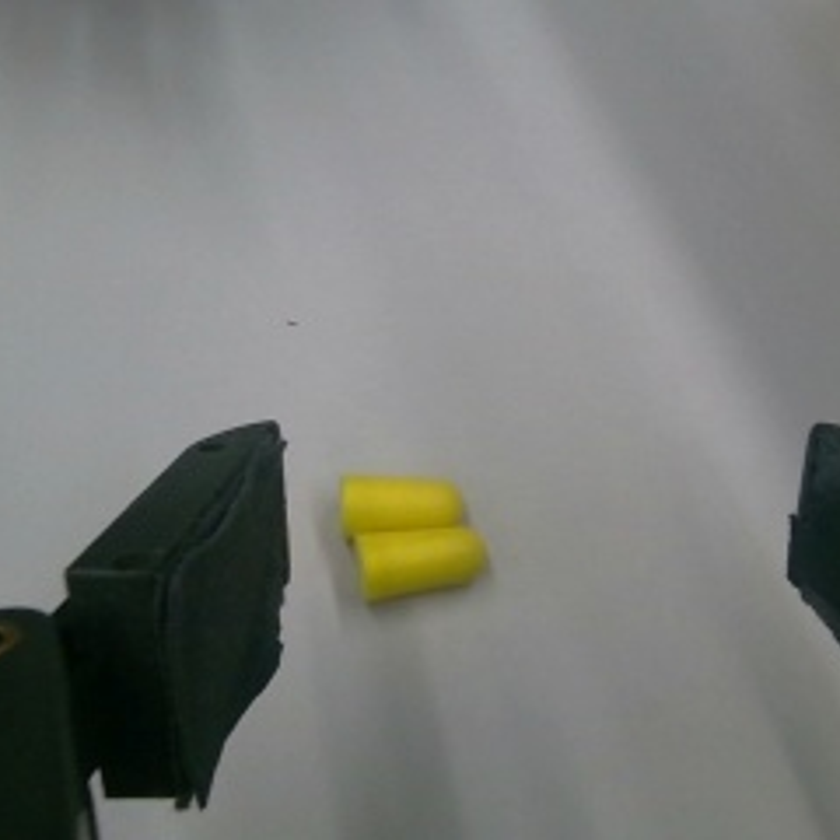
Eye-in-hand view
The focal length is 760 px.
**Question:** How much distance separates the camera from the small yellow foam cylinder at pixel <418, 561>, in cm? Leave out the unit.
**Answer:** 14.4

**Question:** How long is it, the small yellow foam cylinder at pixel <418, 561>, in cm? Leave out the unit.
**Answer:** 2.4

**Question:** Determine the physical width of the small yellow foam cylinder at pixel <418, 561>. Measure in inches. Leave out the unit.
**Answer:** 0.4

